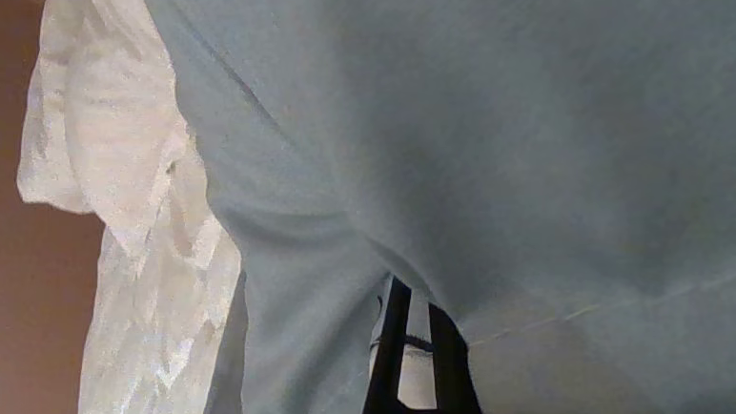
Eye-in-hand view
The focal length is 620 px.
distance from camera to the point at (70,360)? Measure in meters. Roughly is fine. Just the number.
2.18

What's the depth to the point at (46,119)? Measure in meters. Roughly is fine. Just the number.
1.42

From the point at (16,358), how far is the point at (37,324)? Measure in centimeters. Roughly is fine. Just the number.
13

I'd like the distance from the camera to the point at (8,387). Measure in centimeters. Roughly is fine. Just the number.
207

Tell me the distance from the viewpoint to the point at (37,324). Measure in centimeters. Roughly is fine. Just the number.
219

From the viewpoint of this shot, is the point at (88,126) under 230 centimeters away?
yes

